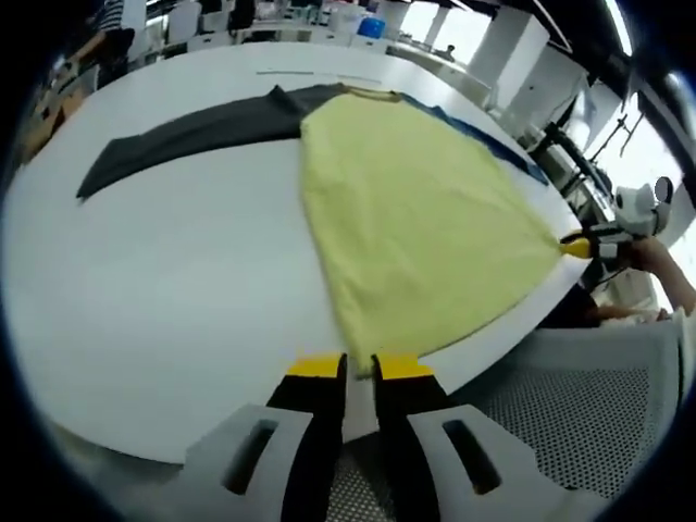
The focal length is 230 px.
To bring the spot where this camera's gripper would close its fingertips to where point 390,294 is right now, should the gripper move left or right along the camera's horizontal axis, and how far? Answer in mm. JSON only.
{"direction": "right", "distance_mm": 26}

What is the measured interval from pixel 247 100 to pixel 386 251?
11.64 inches

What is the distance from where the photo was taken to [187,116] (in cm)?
20.3

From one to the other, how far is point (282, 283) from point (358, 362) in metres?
0.07

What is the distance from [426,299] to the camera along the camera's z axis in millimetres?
163

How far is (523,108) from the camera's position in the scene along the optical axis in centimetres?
264.1

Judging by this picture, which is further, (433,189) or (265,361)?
(433,189)

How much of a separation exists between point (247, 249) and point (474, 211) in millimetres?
237

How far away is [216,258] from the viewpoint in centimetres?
14.1

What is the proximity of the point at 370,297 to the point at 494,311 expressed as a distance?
11.7 centimetres

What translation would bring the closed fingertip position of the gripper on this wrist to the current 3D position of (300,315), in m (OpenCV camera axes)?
(-0.033, -0.014, 0.014)

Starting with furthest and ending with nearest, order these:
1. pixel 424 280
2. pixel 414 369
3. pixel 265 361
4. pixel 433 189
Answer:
pixel 433 189 → pixel 424 280 → pixel 265 361 → pixel 414 369

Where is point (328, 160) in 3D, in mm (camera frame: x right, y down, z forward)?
(-29, -97, 217)

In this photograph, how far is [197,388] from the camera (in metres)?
0.10

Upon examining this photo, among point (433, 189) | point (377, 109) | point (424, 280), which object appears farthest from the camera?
point (377, 109)

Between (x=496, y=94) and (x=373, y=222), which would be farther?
(x=496, y=94)

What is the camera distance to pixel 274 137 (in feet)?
0.73

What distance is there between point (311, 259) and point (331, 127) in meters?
0.18

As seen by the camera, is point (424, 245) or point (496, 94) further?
point (496, 94)

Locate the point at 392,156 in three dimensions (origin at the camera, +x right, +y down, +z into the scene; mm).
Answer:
(40, -117, 249)

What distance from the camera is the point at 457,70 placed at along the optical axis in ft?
6.40

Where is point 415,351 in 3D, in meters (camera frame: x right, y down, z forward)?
(0.039, 0.063, 0.142)

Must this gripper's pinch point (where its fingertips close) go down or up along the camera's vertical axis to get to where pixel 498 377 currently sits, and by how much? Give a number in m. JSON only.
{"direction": "down", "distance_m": 0.053}

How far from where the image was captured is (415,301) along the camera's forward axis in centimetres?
16.0

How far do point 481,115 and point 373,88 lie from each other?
15.71 inches

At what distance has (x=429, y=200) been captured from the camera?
8.81 inches

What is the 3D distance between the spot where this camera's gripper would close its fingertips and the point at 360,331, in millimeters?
17
